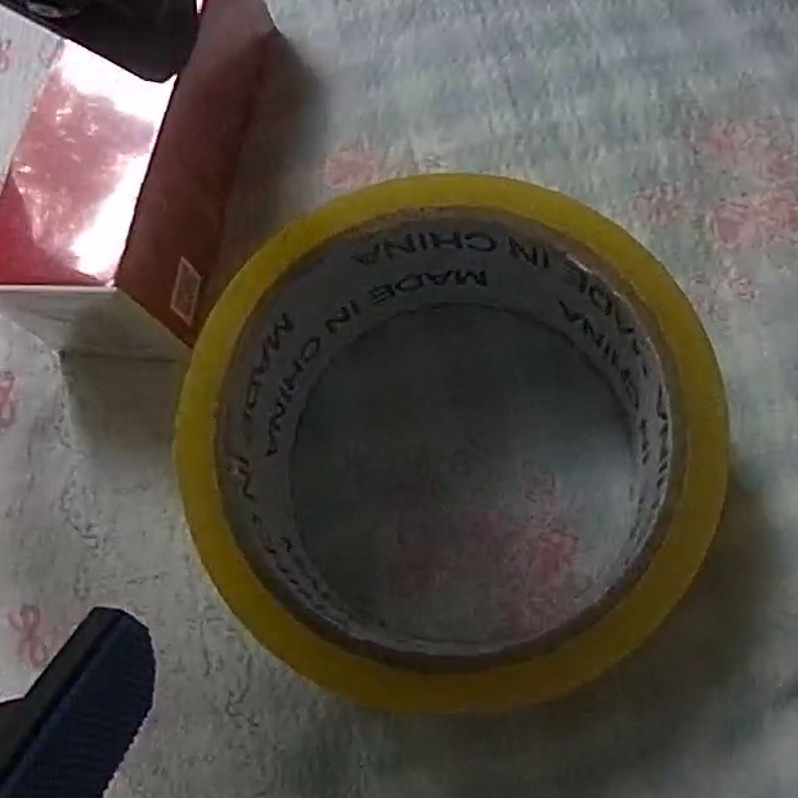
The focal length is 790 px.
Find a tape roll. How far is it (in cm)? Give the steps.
Pixel: (397, 250)
Endpoints: (175, 443), (726, 443)
Apparent span = 726 - 175 = 551 px
Physical span ≈ 9.3 cm
Distance = focal length × physical span / apparent span = 790 × 9.3 / 551 = 13.3 cm
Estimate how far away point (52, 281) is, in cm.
14.1
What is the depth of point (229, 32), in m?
0.174
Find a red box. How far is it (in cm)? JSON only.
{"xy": [110, 209], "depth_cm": 14.5}
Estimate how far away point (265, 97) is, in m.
0.194
